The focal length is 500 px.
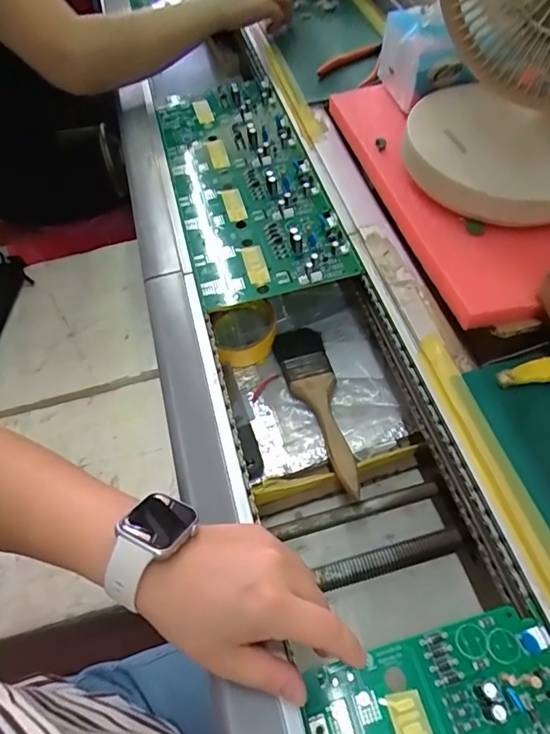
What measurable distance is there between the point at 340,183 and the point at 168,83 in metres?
0.326

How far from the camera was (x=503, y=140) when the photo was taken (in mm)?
461

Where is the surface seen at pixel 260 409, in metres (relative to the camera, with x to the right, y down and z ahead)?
(-0.015, 0.043, 0.505)

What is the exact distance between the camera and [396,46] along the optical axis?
1.783 ft

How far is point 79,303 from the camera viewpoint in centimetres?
77.6

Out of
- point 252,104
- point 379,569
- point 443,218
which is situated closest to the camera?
point 379,569

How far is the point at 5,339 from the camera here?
2.339ft

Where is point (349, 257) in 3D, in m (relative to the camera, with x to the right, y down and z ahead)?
(0.074, -0.110, 0.497)

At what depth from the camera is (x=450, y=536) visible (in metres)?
0.412

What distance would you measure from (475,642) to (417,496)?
0.441 ft

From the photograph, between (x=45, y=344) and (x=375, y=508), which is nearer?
(x=375, y=508)

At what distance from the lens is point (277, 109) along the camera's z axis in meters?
0.648

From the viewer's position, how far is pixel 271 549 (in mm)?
283

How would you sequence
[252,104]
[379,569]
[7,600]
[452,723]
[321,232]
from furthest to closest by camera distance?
[252,104] → [7,600] → [321,232] → [379,569] → [452,723]

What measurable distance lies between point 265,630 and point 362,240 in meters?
0.369

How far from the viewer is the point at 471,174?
17.66 inches

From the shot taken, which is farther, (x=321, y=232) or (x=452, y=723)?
(x=321, y=232)

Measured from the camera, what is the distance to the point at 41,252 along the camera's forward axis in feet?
2.950

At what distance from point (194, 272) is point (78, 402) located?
11.92 inches

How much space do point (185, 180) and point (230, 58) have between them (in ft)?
1.546

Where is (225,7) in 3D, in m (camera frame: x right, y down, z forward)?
(-0.071, -0.517, 0.717)

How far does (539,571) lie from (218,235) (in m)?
0.410

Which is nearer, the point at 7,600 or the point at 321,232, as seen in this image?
the point at 321,232
